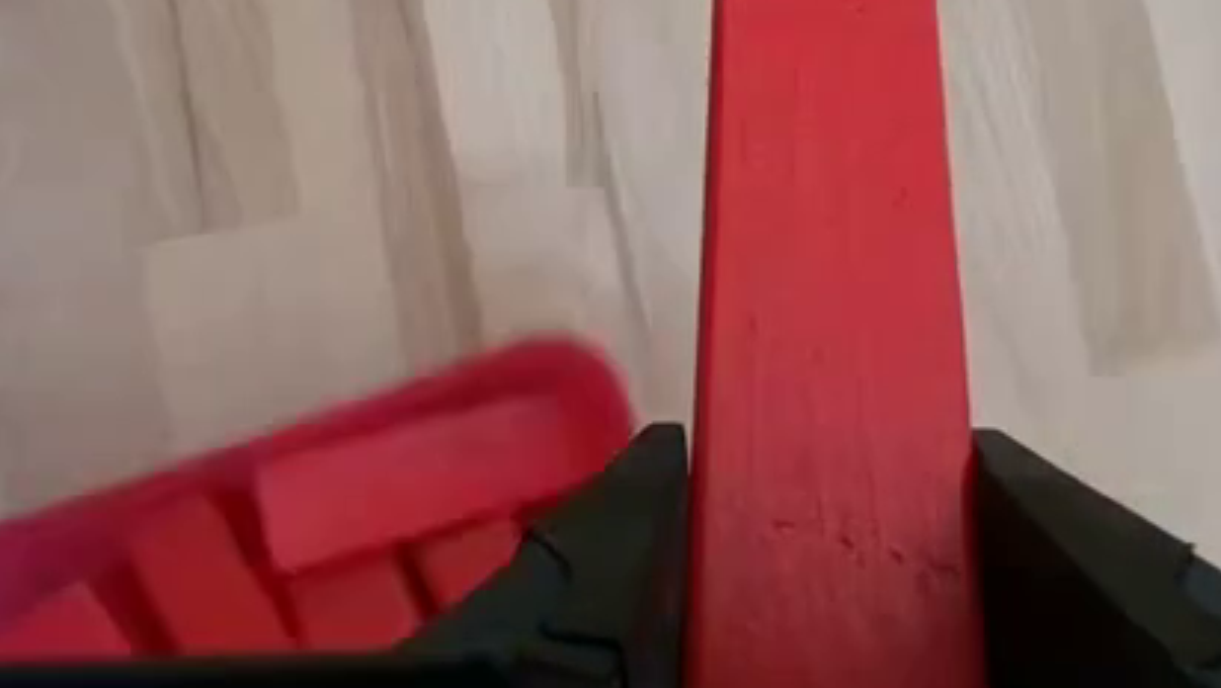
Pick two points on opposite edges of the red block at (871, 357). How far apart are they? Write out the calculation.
Physical size ≈ 2.8 cm
Edges: (700, 357), (964, 357)
Size in the image = 964 - 700 = 264 px
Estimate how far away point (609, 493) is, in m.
0.08
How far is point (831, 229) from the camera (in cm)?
10.9
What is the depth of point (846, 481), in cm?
9.5
